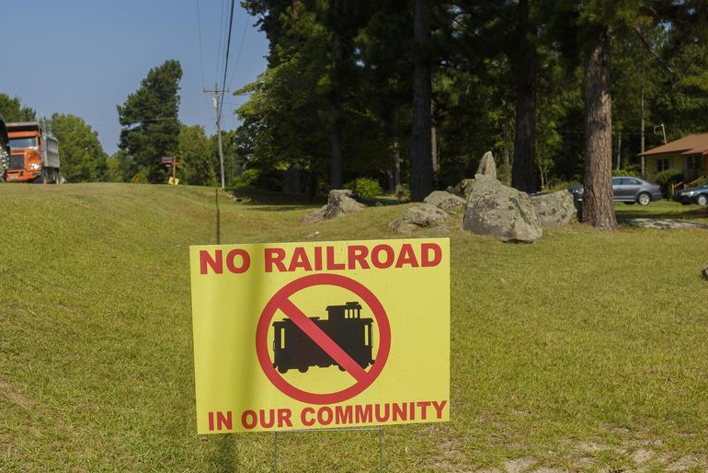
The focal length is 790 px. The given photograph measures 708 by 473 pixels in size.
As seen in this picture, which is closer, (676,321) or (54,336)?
(54,336)

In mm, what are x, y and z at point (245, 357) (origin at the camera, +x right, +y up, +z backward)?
(-561, -622, -4065)

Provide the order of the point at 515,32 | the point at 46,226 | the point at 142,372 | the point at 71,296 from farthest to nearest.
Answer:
the point at 515,32 > the point at 46,226 > the point at 71,296 > the point at 142,372

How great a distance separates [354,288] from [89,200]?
15.4 m

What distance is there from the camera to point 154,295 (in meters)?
10.8

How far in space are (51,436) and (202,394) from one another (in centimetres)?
209

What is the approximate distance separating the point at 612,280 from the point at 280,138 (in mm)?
28368

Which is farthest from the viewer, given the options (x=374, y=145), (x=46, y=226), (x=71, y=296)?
(x=374, y=145)

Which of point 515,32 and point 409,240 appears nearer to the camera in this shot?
point 409,240

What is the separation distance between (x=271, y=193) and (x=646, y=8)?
2886 cm

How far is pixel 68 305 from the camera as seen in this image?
8870 mm

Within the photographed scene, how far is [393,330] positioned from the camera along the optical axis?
419cm

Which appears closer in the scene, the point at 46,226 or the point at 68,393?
the point at 68,393

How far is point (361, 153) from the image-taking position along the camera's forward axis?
39850 mm

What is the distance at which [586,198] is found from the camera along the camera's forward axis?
18.6 metres

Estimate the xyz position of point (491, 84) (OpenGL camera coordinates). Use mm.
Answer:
(4826, 5349, -27927)

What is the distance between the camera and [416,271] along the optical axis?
4.19 m

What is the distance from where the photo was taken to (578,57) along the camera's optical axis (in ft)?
67.5

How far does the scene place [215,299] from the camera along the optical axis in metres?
4.01

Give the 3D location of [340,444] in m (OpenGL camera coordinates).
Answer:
(-0.10, -1.58, -6.01)

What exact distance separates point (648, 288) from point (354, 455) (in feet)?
24.7

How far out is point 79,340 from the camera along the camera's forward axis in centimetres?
782

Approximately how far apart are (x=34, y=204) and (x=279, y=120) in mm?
25459
